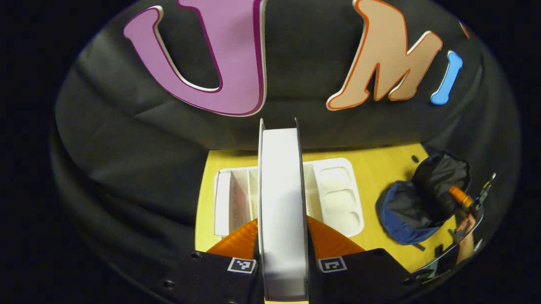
Of the pair the point at (290, 193) and the point at (330, 79), the one farther out is the point at (330, 79).
Of the pair the point at (162, 177) and the point at (269, 109), the one farther out is the point at (162, 177).
Of the pair the point at (366, 82) and the point at (382, 226), the one farther out is the point at (382, 226).
Relative to the camera, the point at (393, 210) sits at a depth of 40 cm.
